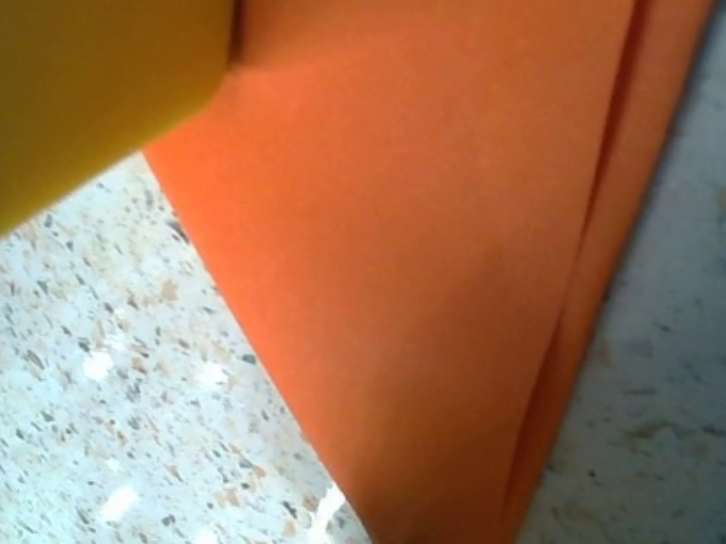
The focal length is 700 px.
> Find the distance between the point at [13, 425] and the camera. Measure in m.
0.15 m.
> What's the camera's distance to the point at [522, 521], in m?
0.08 m.
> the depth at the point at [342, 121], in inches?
3 in.
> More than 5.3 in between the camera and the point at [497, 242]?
Nope.
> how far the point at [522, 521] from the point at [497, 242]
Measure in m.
0.03 m.
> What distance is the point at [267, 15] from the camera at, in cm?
7 cm.
